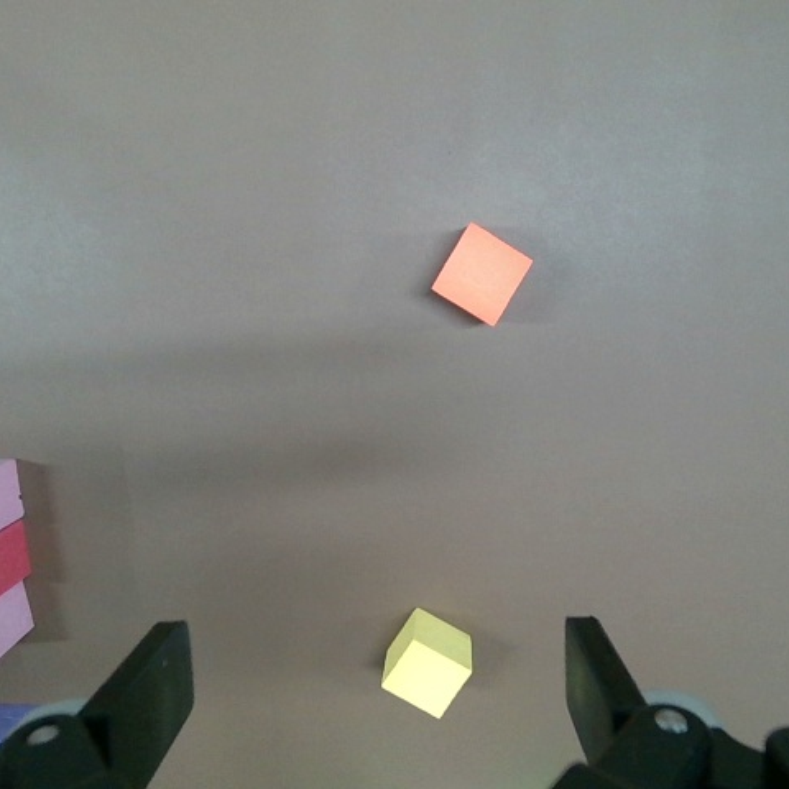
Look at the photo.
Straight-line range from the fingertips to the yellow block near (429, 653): 45 centimeters.
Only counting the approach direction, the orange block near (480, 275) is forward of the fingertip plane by 36 centimeters.
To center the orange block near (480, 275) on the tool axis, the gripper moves 6 centimeters right and 12 centimeters up.
